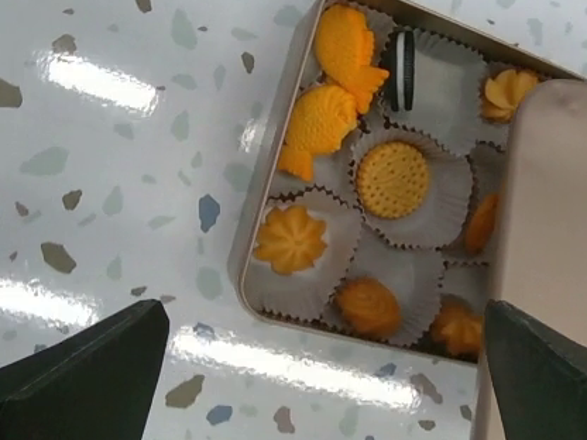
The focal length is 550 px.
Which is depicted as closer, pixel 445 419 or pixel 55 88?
pixel 55 88

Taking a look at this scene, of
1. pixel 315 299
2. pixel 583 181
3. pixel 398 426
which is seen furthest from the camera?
pixel 398 426

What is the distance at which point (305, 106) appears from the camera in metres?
0.307

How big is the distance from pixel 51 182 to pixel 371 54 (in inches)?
7.50

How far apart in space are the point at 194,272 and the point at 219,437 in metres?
0.104

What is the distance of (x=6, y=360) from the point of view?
0.318 meters

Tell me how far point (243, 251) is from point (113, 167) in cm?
9.2

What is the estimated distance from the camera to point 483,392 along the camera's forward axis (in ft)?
0.684

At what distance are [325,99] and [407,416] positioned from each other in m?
0.218

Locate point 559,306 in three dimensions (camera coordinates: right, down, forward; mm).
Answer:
(110, 36, 217)

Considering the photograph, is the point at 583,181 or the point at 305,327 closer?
the point at 583,181

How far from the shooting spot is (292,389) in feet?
1.147

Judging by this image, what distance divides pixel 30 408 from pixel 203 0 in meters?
0.278

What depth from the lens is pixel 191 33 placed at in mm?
320

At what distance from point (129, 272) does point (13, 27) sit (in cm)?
14.4

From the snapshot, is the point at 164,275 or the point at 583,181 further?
the point at 164,275

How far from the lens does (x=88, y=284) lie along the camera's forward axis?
1.057ft

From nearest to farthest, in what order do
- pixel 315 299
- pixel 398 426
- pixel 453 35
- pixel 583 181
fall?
1. pixel 583 181
2. pixel 453 35
3. pixel 315 299
4. pixel 398 426

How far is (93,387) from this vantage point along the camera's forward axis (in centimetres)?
10.9

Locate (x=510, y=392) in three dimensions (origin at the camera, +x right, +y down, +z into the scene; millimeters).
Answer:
(49, 39, 120)

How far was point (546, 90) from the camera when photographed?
0.237m

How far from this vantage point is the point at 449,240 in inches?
13.39

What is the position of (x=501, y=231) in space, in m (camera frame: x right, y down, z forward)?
(0.089, 0.005, 0.228)
